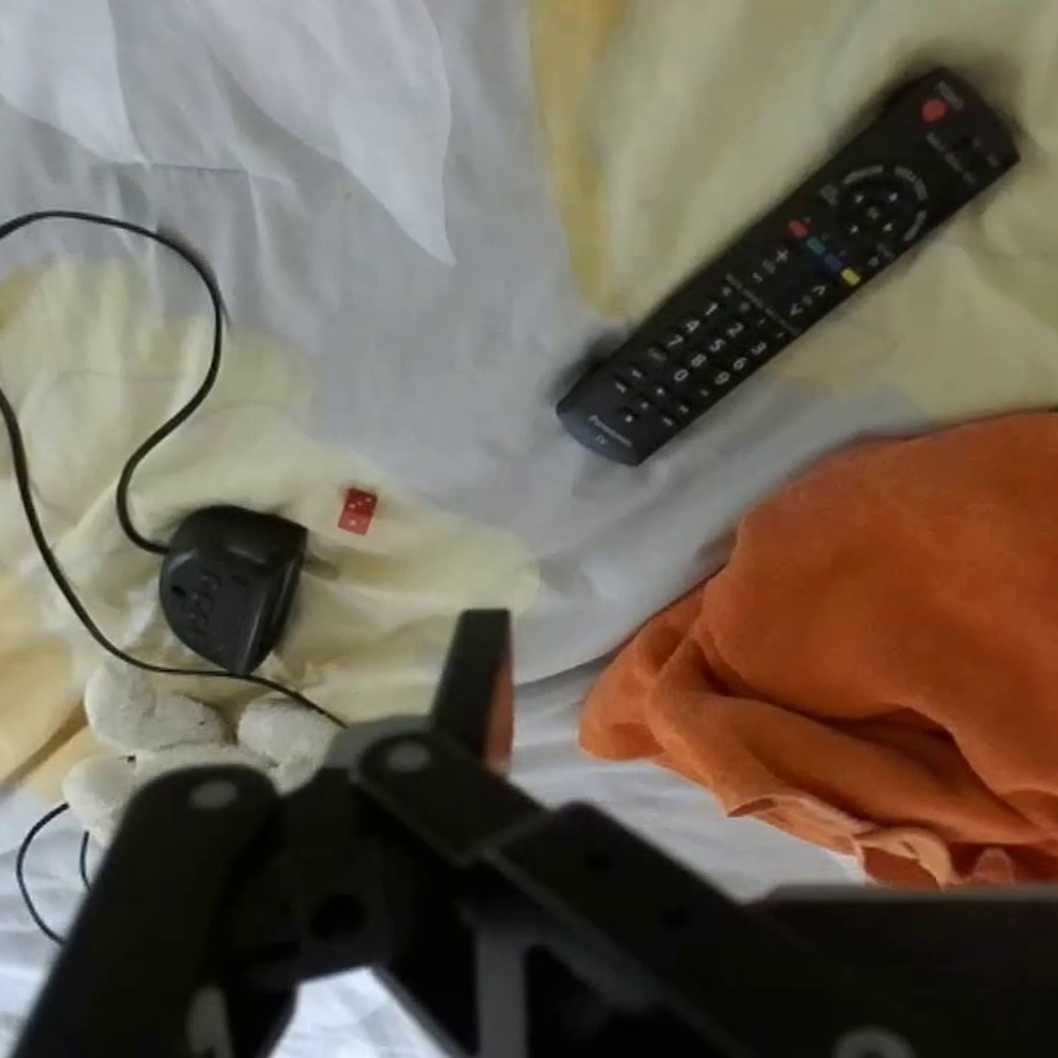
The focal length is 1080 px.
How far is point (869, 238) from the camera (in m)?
0.415
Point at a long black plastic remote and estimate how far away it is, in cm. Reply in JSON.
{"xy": [932, 152], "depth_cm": 39.1}
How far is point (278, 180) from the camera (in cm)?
46.9
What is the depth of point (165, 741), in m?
0.622
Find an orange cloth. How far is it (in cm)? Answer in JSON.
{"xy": [860, 681], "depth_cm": 44.1}
